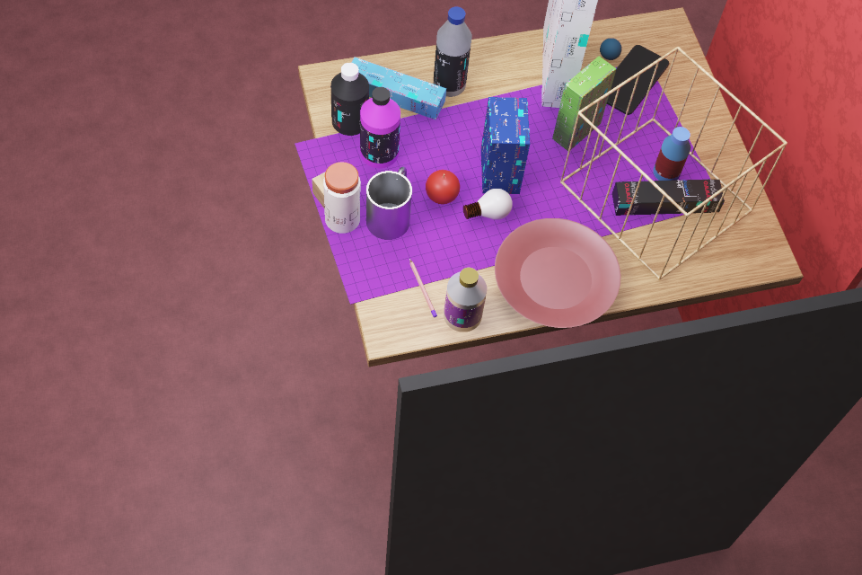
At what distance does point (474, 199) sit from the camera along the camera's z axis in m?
2.131

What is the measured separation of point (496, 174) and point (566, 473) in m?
0.524

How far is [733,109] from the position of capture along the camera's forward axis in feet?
8.139

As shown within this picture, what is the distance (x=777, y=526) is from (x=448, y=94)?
1.271 meters

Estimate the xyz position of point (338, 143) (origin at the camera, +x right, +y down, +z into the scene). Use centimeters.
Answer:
(-16.8, -26.0, 217.5)

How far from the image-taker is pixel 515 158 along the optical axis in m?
2.046

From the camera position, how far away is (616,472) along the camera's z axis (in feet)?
6.641

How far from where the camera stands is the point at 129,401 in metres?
2.798

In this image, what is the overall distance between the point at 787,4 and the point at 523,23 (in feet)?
4.350

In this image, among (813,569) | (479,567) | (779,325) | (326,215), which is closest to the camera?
(779,325)

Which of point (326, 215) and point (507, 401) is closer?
point (507, 401)

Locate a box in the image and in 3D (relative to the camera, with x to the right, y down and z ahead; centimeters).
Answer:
(579, 98), at (25.4, -32.3, 206.4)

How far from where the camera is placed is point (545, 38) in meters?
2.276

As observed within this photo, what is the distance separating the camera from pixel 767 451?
212.8 centimetres

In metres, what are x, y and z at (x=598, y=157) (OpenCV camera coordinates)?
(0.303, -0.235, 2.185)

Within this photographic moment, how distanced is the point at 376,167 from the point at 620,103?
475mm

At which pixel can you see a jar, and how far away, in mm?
(342,198), 1980 mm

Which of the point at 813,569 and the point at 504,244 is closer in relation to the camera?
the point at 504,244

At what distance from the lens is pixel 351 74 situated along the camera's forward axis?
2.071 meters
